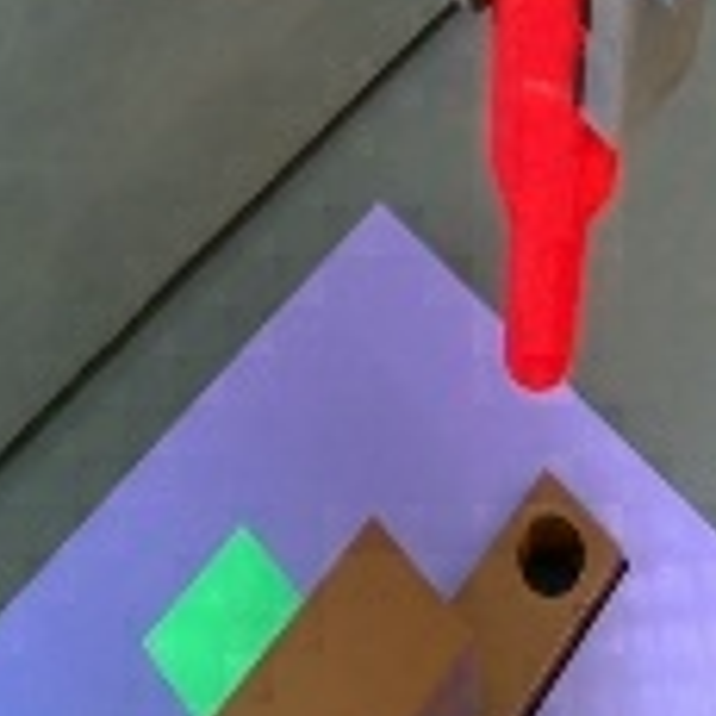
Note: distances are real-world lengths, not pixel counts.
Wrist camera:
The Euclidean distance from the spot at 245,121 to the spot at 15,358 measures 11 centimeters.
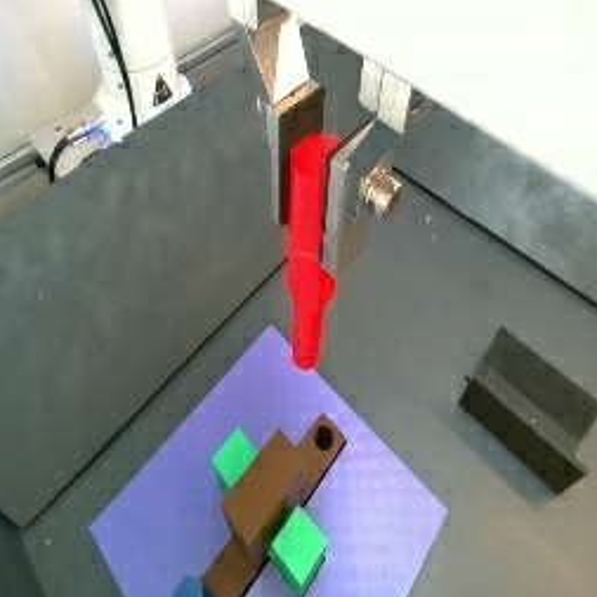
The Euclidean distance from the spot at 364,484 to the spot at 534,560 measures 18 centimeters.
